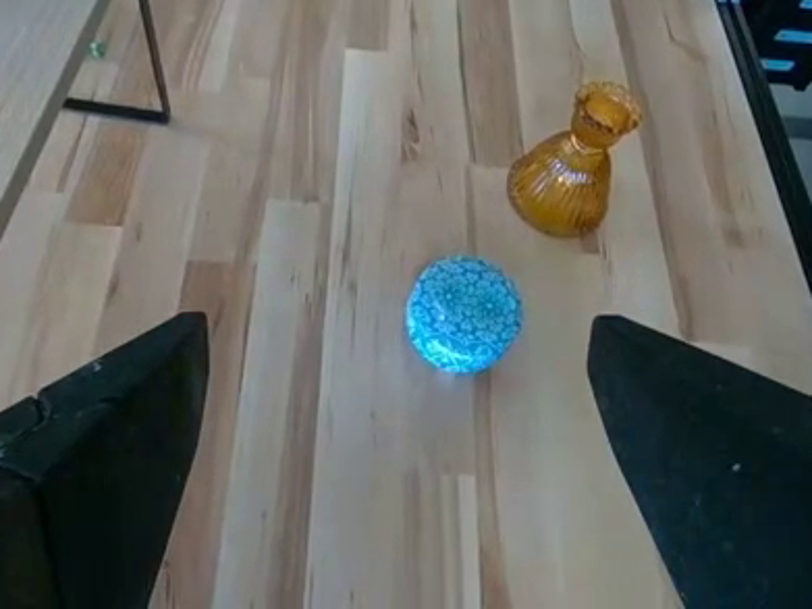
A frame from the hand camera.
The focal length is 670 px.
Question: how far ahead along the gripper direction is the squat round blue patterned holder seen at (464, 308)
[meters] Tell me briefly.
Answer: The squat round blue patterned holder seen at (464, 308): 0.243 m.

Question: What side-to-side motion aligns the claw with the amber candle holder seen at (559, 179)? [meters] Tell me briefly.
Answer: Close to 0.131 m right.

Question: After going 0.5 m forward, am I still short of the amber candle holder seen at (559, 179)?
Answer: no

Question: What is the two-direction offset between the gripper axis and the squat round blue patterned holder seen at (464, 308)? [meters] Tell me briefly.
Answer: The gripper should go 0.057 m right and 0.108 m down.

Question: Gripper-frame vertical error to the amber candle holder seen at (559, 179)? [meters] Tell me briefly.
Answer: You'd move 0.057 m down.

